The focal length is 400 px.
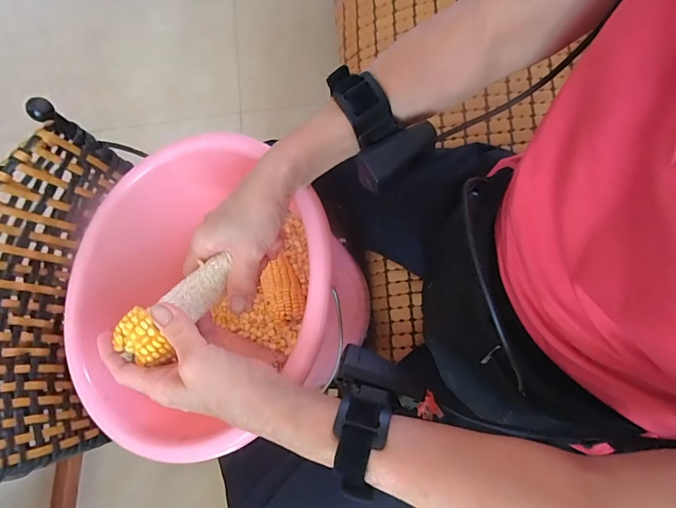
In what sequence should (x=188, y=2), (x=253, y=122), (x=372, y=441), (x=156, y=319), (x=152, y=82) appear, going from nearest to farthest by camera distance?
(x=372, y=441)
(x=156, y=319)
(x=253, y=122)
(x=152, y=82)
(x=188, y=2)

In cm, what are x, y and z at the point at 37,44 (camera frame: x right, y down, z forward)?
(-94.2, -65.6, 128.8)

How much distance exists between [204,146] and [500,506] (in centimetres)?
38.3

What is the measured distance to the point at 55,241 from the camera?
452 mm

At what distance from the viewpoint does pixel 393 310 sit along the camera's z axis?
1.834 ft

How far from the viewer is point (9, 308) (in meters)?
0.407

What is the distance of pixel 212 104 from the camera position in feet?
4.357

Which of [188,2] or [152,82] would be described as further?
[188,2]

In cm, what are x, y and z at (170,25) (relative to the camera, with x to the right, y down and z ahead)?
(-56.9, -77.6, 139.0)

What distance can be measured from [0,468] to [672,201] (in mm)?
524

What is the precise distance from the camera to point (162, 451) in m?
0.339

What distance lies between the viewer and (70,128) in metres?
0.444

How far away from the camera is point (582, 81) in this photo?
0.245 m

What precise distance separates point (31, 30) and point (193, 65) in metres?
0.511

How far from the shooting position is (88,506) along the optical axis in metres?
0.868

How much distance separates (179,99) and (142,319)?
1163 millimetres

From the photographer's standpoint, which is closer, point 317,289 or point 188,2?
point 317,289

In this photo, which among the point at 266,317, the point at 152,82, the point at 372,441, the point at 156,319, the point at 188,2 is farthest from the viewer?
the point at 188,2

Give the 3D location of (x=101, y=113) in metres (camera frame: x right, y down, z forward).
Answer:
(-0.677, -0.403, 1.171)

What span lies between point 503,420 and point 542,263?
14.4 centimetres

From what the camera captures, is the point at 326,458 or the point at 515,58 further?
the point at 515,58

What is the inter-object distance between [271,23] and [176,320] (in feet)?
4.119

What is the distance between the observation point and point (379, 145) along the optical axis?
0.321 meters
